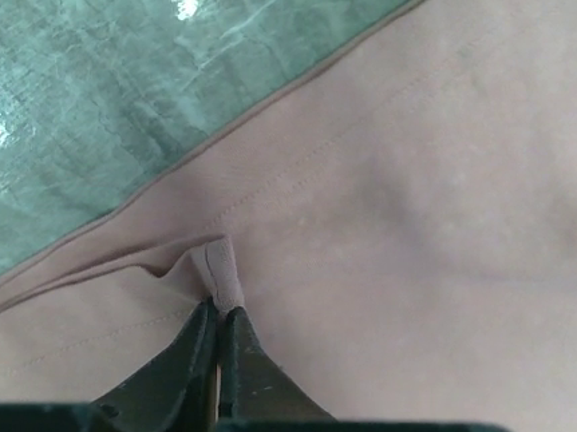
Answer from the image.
Q1. What is the Euclidean distance from the gripper fingertips to the pink cloth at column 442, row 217 in m? Just the number.
A1. 0.087

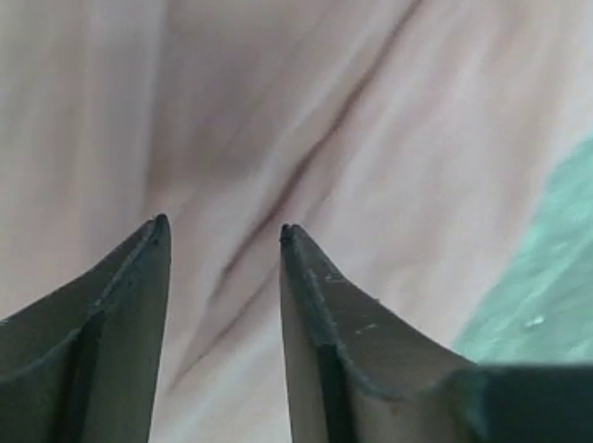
Q2. What is the Euclidean distance from the gripper fingertips to the pink cloth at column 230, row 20 in m? Just the number.
A2. 0.070

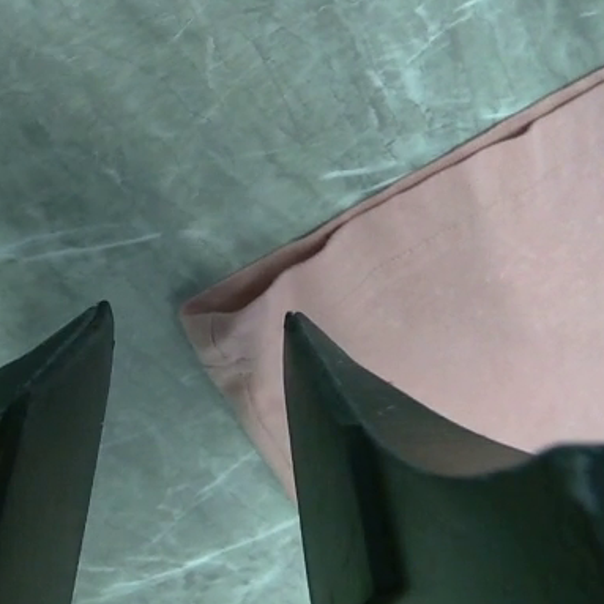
Q3. What is the Euclidean distance from the gripper fingertips to the pink cloth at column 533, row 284 in m? Just the number.
A3. 0.139

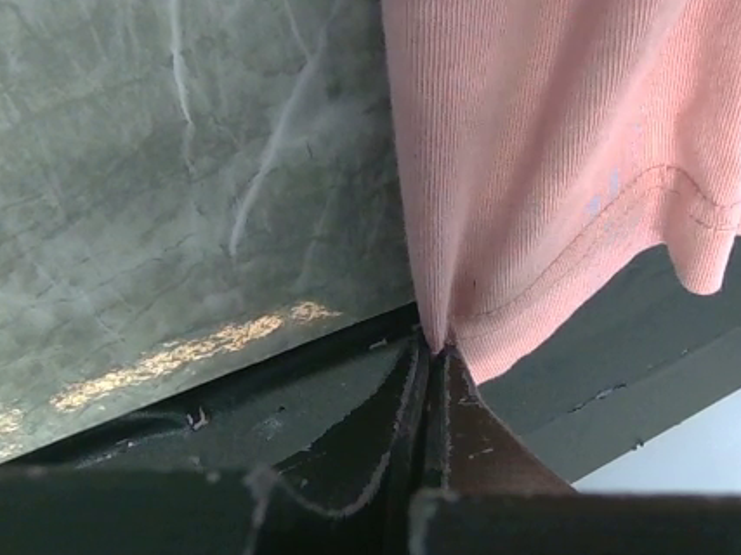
Q4. What is the Euclidean distance from the gripper fingertips to the pink cloth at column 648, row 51 in m? Just the number.
A4. 0.075

